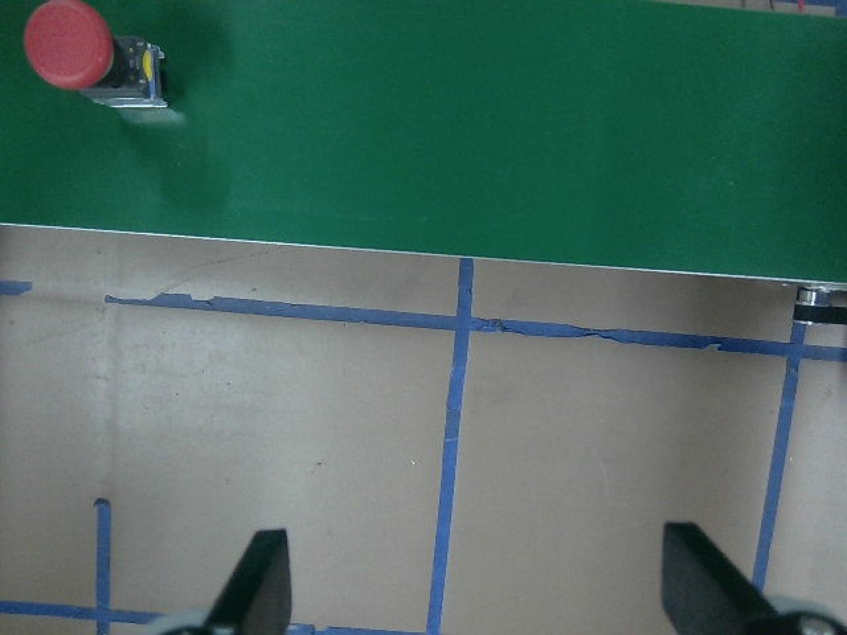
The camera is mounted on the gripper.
In the image from the wrist camera, what shift lines the gripper up on the red button?
[A] left by 182 mm and up by 171 mm
[B] right by 182 mm and down by 171 mm
[C] right by 182 mm and up by 171 mm
[D] left by 182 mm and down by 171 mm
[A] left by 182 mm and up by 171 mm

How far forward along the tool axis does the red button sit relative to the gripper's fingertips?
[A] 149 mm
[B] 71 mm
[A] 149 mm

